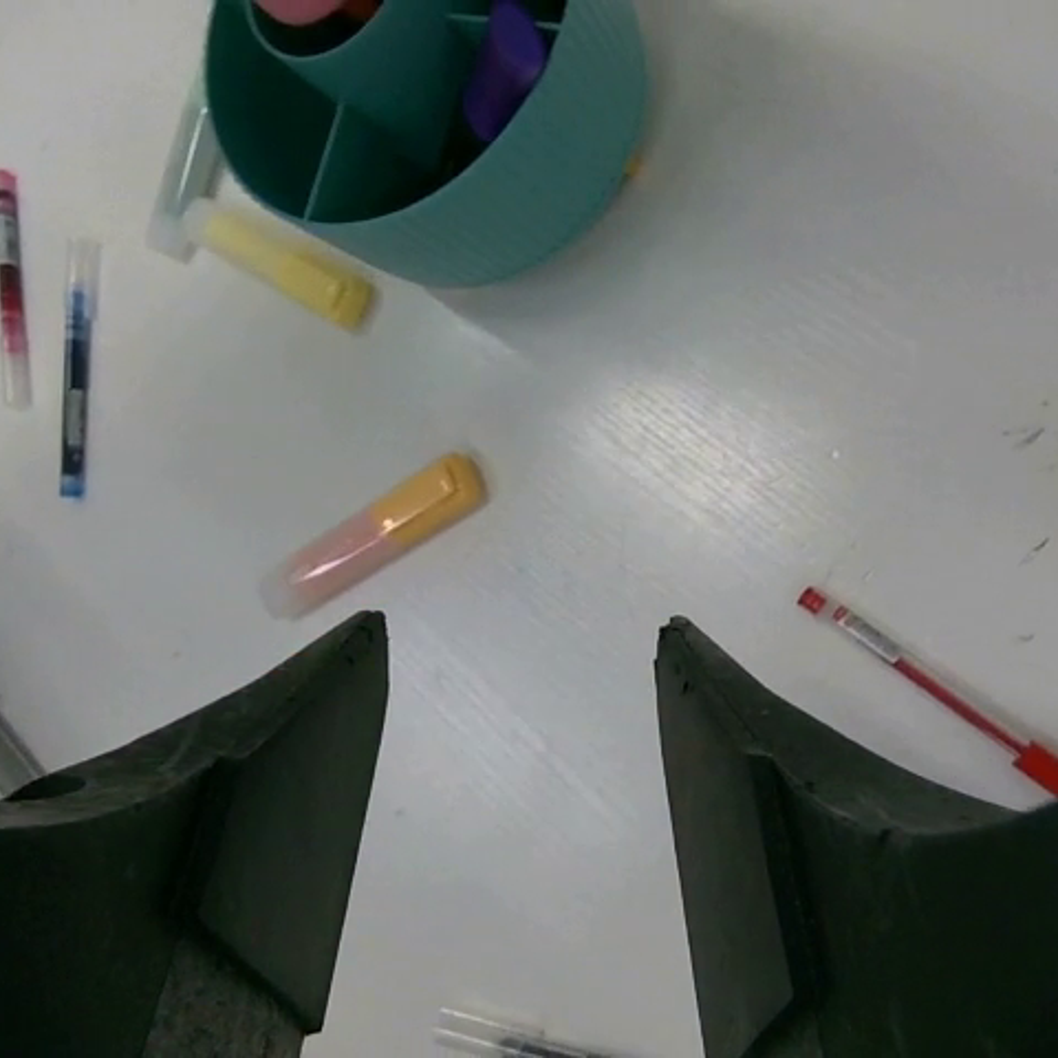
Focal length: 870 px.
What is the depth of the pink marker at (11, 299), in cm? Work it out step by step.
Physical size: about 14.3 cm
Edges: (5, 170), (17, 408)
Size in the image = sqrt((17 - 5)^2 + (408 - 170)^2) = 238 px
Depth = focal length * physical size / size in the image = 870 * 14.3 / 238 = 52.3 cm
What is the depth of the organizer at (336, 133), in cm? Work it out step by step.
Physical size: about 15.2 cm
Edges: (221, 143), (638, 143)
Size in the image = 638 - 221 = 417 px
Depth = focal length * physical size / size in the image = 870 * 15.2 / 417 = 31.7 cm
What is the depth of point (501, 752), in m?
0.353
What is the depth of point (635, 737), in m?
0.330
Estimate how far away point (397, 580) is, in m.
0.378
